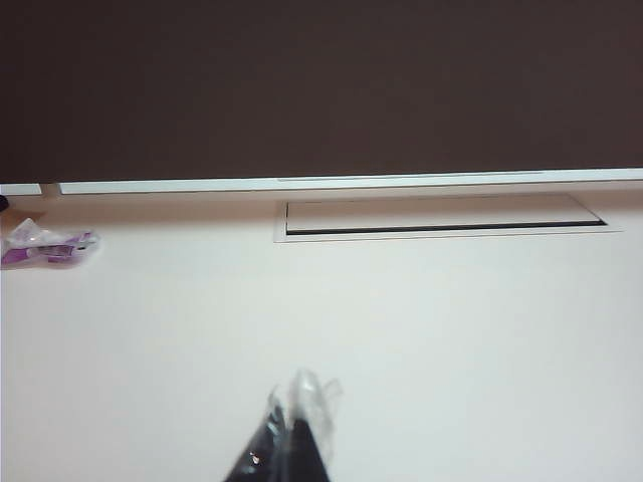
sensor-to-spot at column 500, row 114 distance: 58.0cm
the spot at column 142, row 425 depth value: 28.9cm
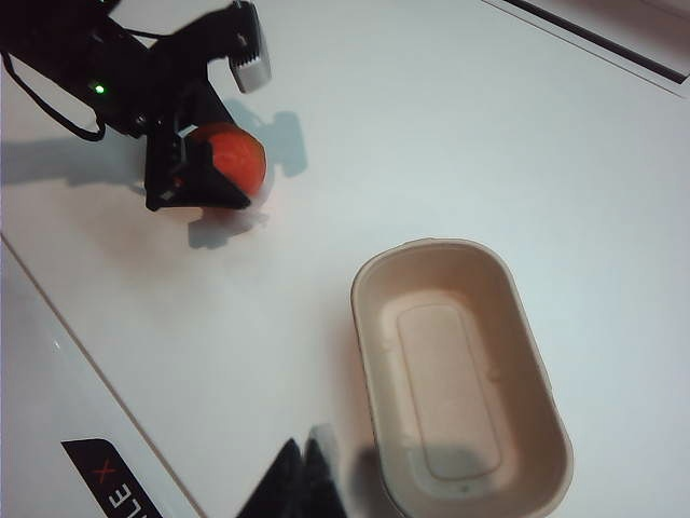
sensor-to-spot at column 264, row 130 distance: 49.8cm
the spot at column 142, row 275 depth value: 42.6cm
